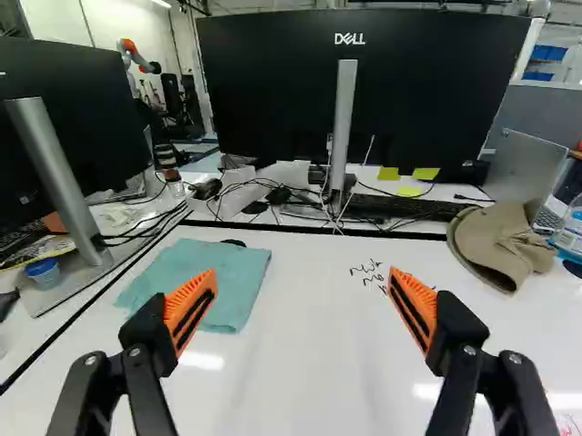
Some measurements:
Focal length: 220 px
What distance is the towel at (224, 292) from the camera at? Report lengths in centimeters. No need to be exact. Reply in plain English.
In this image, the depth of the towel at (224, 292) is roughly 40 centimeters.
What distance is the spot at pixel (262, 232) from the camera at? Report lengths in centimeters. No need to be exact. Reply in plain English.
In this image, the depth of the spot at pixel (262, 232) is roughly 60 centimeters.
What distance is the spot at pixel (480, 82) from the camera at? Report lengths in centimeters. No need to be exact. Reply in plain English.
In this image, the depth of the spot at pixel (480, 82) is roughly 52 centimeters.
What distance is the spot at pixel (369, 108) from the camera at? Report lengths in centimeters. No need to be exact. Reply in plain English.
In this image, the depth of the spot at pixel (369, 108) is roughly 57 centimeters.
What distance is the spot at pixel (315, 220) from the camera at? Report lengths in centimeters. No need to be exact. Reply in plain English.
In this image, the depth of the spot at pixel (315, 220) is roughly 64 centimeters.
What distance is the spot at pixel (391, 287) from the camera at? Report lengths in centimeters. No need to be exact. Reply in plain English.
In this image, the depth of the spot at pixel (391, 287) is roughly 17 centimeters.
